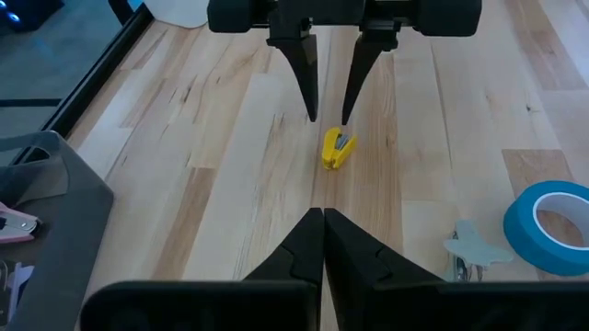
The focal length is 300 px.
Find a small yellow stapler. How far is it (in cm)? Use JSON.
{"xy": [338, 142], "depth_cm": 28.3}
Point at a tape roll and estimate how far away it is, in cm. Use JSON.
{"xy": [559, 197], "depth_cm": 21.1}
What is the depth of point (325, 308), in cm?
21.6
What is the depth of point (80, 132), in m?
0.38
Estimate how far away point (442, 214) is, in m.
0.24
